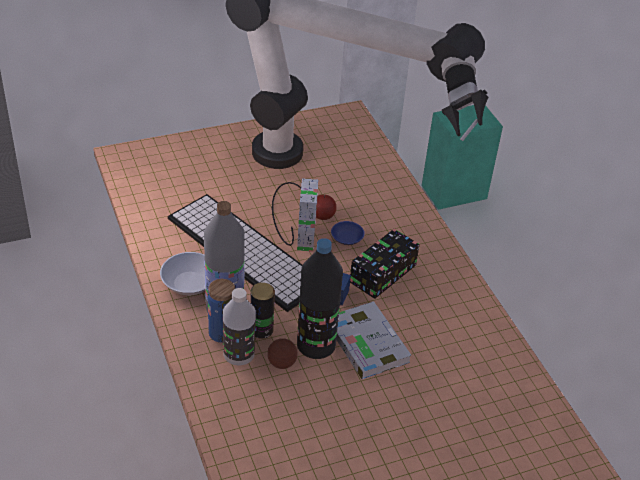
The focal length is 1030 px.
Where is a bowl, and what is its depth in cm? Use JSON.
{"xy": [347, 232], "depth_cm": 258.8}
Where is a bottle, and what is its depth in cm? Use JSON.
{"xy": [319, 302], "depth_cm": 216.0}
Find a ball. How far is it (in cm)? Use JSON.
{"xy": [282, 353], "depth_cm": 221.2}
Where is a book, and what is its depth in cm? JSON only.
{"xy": [370, 341], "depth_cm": 229.6}
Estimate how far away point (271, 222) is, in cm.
260.6
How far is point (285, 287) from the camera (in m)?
2.417
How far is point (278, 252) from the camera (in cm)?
250.2
